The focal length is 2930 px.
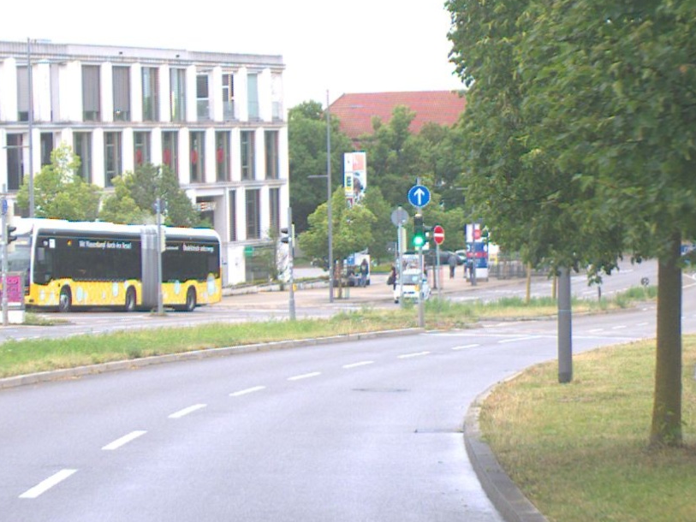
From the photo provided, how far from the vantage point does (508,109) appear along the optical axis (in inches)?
830

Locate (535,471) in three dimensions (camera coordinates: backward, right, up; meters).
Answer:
(-22.10, 1.41, -1.57)

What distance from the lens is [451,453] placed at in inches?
1042

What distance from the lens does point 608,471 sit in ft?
71.5

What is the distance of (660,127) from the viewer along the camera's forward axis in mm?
12613

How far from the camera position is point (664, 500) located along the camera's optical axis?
19.0 meters

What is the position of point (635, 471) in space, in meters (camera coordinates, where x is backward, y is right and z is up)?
(-21.42, 2.09, -1.53)

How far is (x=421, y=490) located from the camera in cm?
2178

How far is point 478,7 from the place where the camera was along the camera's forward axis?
78.8 feet

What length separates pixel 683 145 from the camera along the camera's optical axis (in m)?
12.5

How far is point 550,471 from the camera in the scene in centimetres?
2208
